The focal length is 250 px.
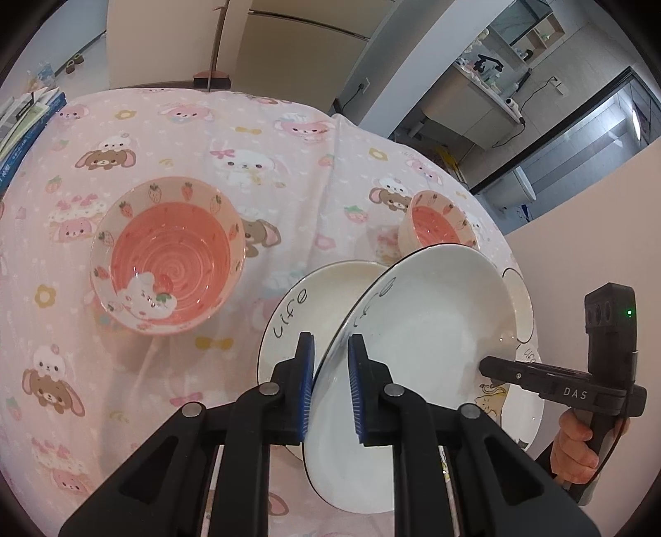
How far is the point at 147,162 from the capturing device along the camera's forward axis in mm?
214

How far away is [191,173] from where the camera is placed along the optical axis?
23.2 centimetres

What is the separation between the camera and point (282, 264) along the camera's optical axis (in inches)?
9.40

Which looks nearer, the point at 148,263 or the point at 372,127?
the point at 148,263

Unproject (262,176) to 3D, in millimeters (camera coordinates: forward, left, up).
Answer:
(267, 76, 114)

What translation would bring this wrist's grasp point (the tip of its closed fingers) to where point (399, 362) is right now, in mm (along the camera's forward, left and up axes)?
(16, -44, -19)

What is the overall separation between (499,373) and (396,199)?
264mm

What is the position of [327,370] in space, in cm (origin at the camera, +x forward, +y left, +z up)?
(10.8, 0.1, -4.2)

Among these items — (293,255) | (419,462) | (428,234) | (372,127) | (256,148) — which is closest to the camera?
(419,462)

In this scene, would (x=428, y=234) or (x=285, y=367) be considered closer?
(x=285, y=367)

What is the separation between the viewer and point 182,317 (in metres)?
0.175

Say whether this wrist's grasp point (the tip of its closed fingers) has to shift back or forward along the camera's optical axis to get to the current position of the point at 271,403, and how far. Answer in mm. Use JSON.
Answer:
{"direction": "back", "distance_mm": 60}

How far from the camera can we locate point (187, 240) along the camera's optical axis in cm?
20.0

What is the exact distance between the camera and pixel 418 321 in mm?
149

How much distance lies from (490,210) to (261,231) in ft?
8.035

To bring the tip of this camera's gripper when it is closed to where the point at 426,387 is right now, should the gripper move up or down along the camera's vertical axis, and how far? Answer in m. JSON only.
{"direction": "down", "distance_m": 0.044}

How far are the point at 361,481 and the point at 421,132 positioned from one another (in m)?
2.382

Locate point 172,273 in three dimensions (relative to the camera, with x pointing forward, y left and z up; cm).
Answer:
(18.8, 13.4, 0.2)

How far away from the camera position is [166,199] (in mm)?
171

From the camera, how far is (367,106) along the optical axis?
1.218 meters

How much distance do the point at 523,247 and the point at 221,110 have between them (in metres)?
0.768

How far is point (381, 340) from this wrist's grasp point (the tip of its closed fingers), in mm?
31

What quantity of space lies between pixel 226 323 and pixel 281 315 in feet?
0.166

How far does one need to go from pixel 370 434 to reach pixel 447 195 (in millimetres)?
447

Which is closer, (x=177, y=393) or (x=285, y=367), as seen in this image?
(x=285, y=367)

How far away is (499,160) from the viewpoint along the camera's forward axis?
61.75 inches

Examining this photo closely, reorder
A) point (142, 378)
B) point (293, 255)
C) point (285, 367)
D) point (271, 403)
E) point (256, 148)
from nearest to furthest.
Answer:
point (271, 403)
point (285, 367)
point (142, 378)
point (293, 255)
point (256, 148)
